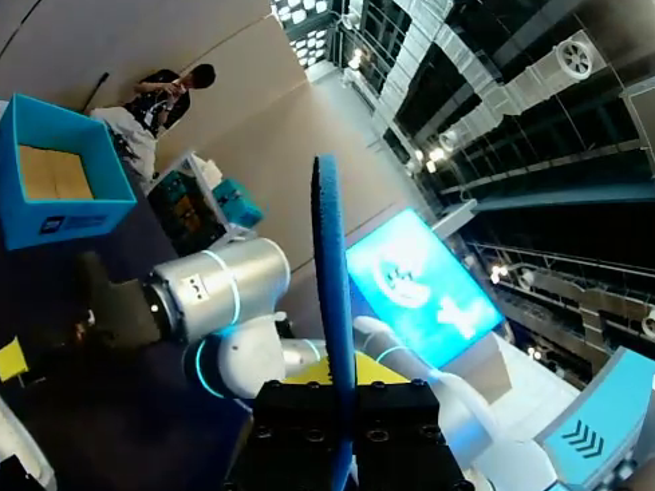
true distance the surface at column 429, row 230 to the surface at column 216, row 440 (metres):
1.73
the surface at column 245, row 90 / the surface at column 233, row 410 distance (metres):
2.52
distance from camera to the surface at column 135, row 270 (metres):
0.66
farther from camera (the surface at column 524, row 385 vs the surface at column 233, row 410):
surface at column 524, row 385
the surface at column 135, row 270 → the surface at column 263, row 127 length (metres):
2.17
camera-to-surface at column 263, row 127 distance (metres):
2.48
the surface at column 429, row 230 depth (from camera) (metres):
1.84
